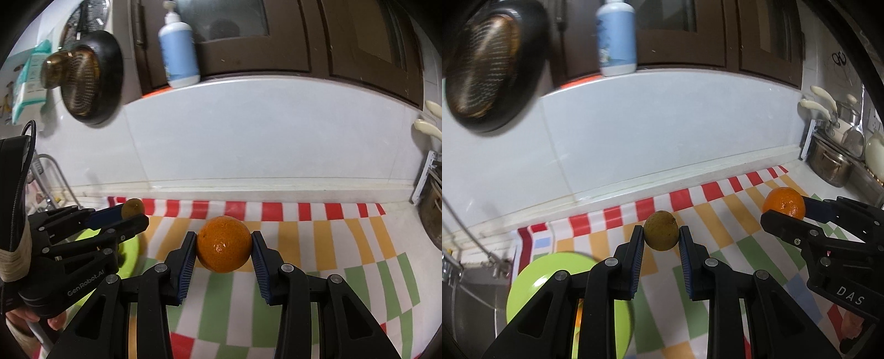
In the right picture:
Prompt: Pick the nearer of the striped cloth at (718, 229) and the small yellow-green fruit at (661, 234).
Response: That would be the small yellow-green fruit.

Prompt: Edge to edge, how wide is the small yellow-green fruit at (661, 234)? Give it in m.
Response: Approximately 0.024 metres.

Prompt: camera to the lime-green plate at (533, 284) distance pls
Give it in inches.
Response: Roughly 7.5 inches.

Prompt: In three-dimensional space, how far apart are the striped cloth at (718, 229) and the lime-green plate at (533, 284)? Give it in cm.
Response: About 34.7 centimetres.

